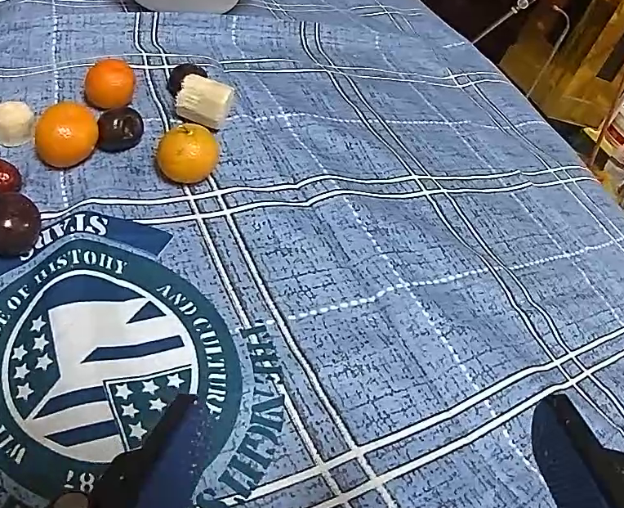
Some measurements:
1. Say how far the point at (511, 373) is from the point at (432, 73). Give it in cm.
34.3 cm
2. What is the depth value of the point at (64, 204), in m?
0.236 m
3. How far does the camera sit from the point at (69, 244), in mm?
218 mm
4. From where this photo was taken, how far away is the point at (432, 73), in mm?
477 mm
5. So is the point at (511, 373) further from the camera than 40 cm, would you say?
no
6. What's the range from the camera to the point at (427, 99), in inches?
17.1 in
